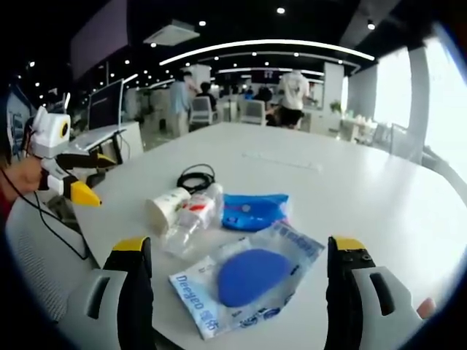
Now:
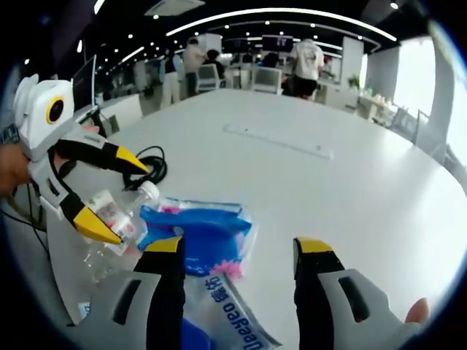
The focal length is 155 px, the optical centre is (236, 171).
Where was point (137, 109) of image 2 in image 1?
[138, 135]
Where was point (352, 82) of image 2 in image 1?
[334, 107]
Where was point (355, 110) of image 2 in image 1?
[338, 133]
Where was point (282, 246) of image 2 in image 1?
[302, 211]
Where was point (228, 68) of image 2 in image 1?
[219, 101]
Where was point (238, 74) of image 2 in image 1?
[228, 105]
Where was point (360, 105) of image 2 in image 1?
[342, 127]
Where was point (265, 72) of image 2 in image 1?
[254, 105]
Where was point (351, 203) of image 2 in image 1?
[335, 191]
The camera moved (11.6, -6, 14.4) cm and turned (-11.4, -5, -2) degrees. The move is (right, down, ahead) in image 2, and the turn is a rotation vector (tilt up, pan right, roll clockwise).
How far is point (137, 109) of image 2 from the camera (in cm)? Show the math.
In image 1: (138, 135)
Lens distortion: too large to triangulate
Estimated depth ≈ 161.1 cm
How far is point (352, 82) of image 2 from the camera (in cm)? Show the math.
In image 1: (334, 107)
Lens distortion: too large to triangulate
Estimated depth ≈ 213.2 cm
